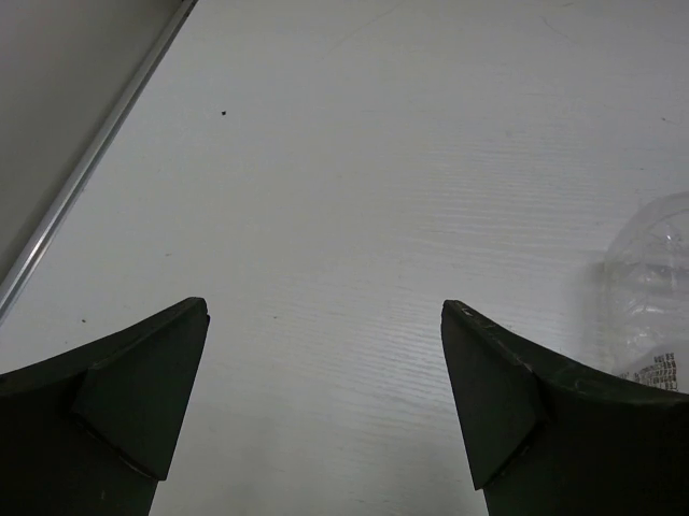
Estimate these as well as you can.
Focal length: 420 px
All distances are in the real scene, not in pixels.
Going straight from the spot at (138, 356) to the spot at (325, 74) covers 285 mm.
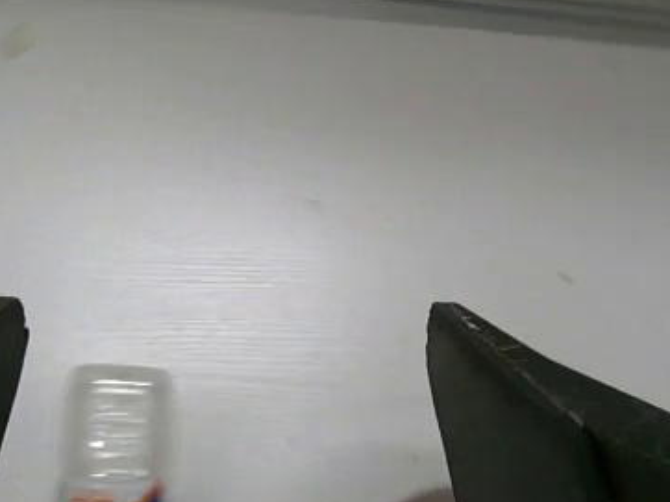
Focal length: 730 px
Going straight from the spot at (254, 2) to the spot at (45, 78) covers 185 mm.
